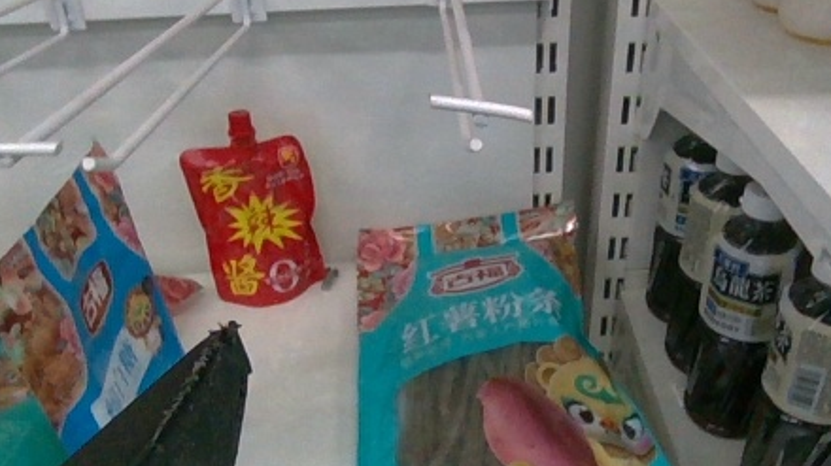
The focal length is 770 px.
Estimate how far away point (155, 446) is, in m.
0.076
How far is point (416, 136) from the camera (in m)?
0.667
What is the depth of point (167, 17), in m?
0.582
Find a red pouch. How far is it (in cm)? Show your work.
Position in the image: (250, 185)
Endpoints: (201, 223), (313, 190)
Size in pixels = √((313 − 201)² + (223 − 190)²) = 117 px
True size ≈ 9.4 cm
Depth = focal length × true size / size in pixels = 770 × 9.4 / 117 = 61.9 cm
